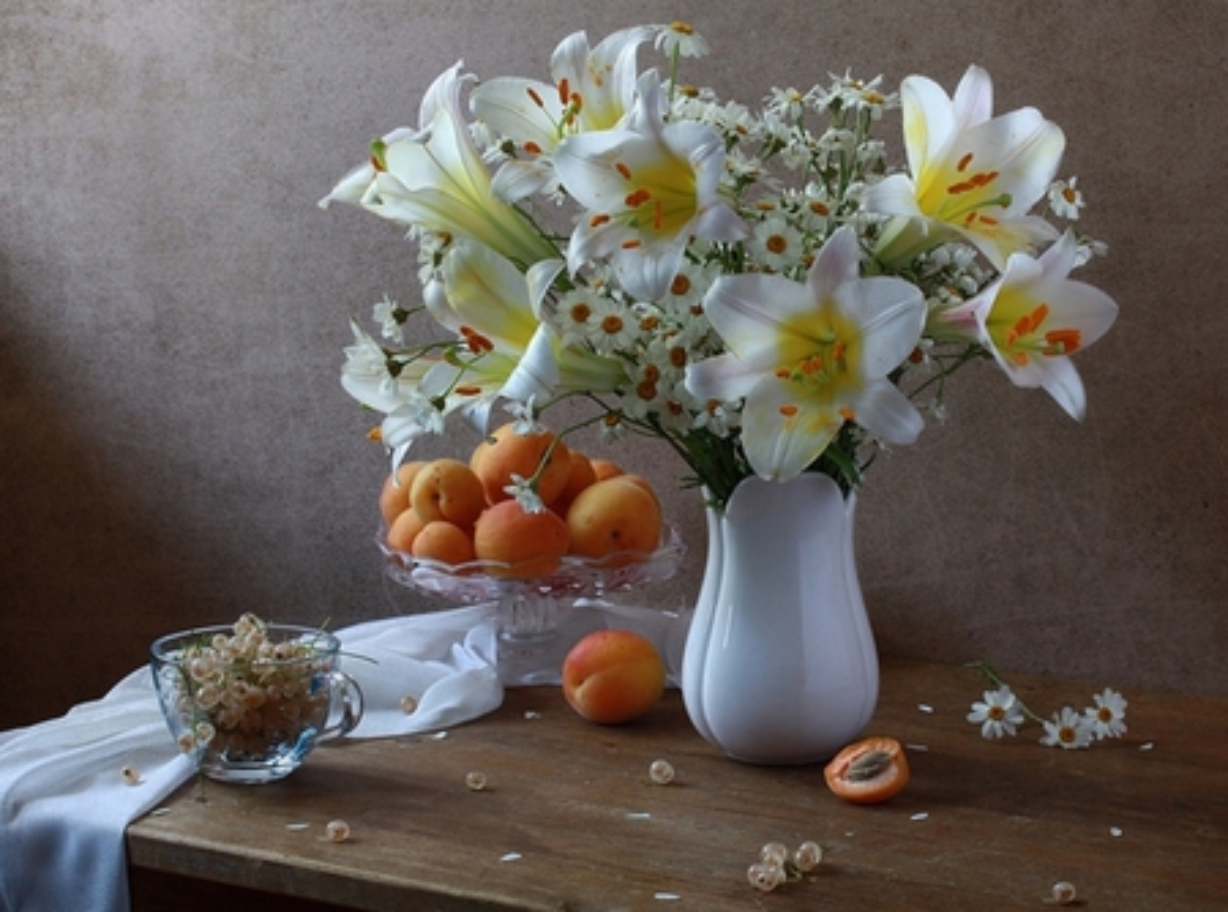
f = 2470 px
### how long the bouquet of flowers is? [m] Answer in a sentence.
The overall length of the bouquet of flowers works out to 0.37 meters.

### How far is the glass cup located at <252, 697> to the pile of apricot located at <503, 522>? [m] Answer in a sentence.
The estimated distance from the pile of apricot located at <503, 522> to the glass cup located at <252, 697> is 0.20 meters.

### need width of the apricot located at <519, 462>
[m] Answer in a sentence.
The estimated width of the apricot located at <519, 462> is 0.06 meters.

### Can u tell how long the footed glass dish is
[m] Answer in a sentence.
From one end to the other, the footed glass dish is roughly 0.17 meters.

### What would a ruler say the white ceramic vase is, lengthwise? [m] Answer in a sentence.
The actual length of the white ceramic vase is close to 0.14 meters.

### At what distance from the camera does the glass cup appear? [m] Answer in a sentence.
Measured from the camera, the glass cup is 1.24 meters away.

